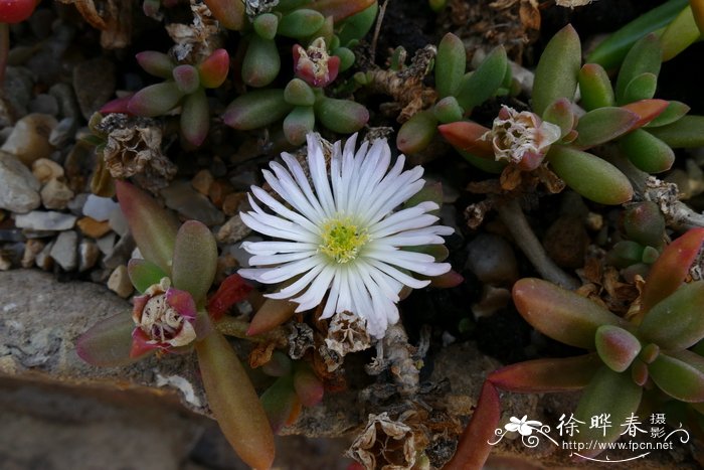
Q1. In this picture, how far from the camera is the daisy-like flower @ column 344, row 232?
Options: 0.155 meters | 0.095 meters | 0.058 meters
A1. 0.155 meters

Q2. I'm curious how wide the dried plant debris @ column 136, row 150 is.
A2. 0.011 meters

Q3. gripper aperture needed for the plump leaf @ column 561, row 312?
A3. 0.007 meters

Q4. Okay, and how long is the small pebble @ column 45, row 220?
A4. 0.011 meters

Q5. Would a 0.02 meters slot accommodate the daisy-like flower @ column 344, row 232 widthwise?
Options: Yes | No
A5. No

